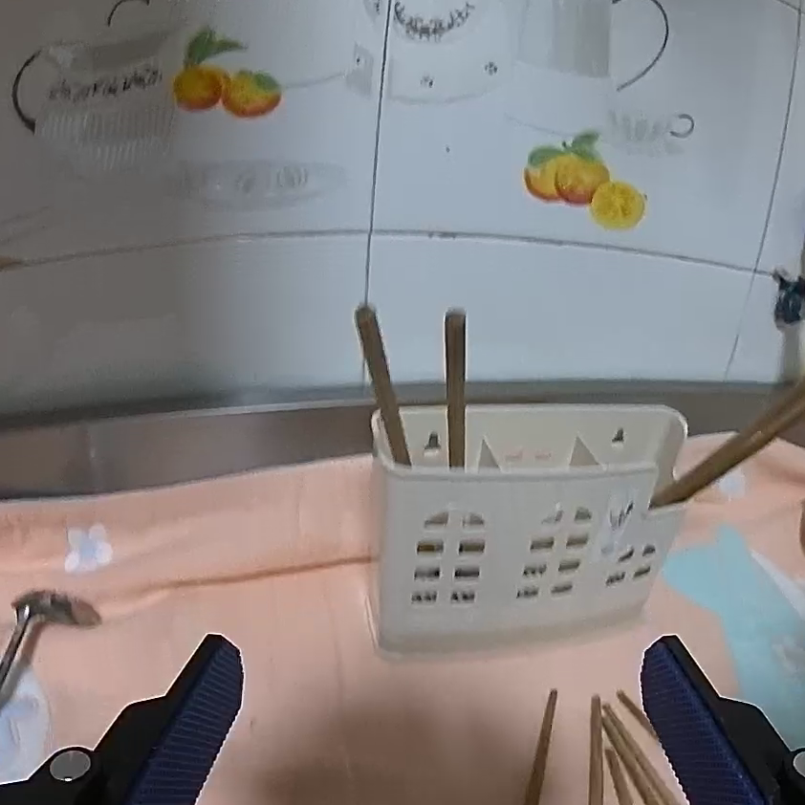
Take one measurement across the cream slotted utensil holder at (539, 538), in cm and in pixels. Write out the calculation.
Physical size ≈ 14.6 cm
Opposite edges: (529, 405), (534, 638)
Size in pixels = √((534 − 529)² + (638 − 405)²) = 233 px
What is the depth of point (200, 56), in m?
0.25
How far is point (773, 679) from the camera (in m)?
0.36
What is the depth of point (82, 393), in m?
0.35
